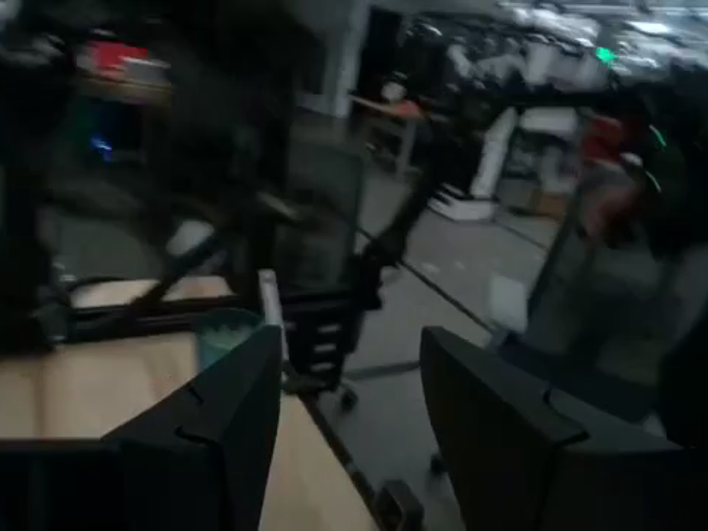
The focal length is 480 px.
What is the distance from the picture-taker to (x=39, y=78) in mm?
447

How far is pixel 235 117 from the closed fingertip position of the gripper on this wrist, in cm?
24.8

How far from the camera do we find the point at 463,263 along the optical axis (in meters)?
3.846

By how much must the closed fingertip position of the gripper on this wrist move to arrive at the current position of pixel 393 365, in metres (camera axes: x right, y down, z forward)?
(0.179, 0.450, 2.163)

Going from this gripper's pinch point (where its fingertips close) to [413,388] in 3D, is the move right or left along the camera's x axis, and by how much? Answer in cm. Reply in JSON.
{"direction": "right", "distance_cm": 25.9}

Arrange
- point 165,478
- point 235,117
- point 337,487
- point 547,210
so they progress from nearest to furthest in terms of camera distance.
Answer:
point 165,478 → point 235,117 → point 337,487 → point 547,210

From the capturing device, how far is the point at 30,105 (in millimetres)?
460

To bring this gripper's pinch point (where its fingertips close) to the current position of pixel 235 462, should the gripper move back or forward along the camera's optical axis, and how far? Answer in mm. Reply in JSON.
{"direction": "back", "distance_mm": 44}

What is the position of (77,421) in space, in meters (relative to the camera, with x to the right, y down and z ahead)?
(-0.347, 0.195, 0.568)

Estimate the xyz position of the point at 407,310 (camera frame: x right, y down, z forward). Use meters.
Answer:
(0.310, 0.265, 2.847)

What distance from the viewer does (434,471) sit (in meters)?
1.729

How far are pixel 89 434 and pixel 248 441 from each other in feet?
1.962

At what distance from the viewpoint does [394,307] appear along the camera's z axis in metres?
2.851

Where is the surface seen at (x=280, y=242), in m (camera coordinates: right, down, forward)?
(-0.124, -0.039, 0.800)

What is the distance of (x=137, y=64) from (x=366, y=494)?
2336 mm

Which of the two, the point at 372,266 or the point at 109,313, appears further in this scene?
the point at 372,266

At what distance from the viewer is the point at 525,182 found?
5251 mm

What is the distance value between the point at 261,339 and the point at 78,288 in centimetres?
86.8

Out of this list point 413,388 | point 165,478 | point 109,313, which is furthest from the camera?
point 413,388

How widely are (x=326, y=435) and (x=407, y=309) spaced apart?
2251 mm

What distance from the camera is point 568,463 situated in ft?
0.189

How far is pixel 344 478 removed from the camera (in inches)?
22.99

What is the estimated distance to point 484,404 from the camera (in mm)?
77

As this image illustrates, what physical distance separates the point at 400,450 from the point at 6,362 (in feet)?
4.702

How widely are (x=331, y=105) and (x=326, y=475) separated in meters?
5.327

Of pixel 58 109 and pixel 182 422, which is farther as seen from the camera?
pixel 58 109

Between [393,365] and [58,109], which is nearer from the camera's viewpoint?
[58,109]
